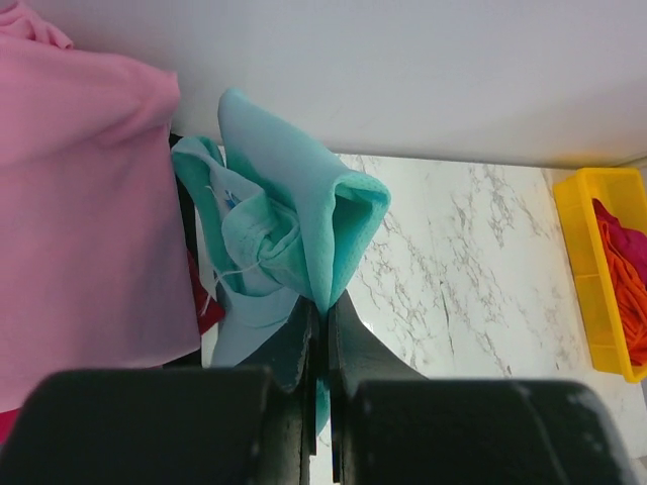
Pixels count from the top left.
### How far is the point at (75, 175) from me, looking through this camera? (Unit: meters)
Roughly 0.223 m.

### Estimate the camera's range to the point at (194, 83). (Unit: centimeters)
Close to 29.1 cm.

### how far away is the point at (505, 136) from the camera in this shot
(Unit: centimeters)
I'd estimate 52.8 cm.

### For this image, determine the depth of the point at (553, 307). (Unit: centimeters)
That's 66.7 cm.

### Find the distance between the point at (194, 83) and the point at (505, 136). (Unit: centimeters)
Estimated: 41.3 cm.

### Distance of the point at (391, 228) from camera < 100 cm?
Yes.

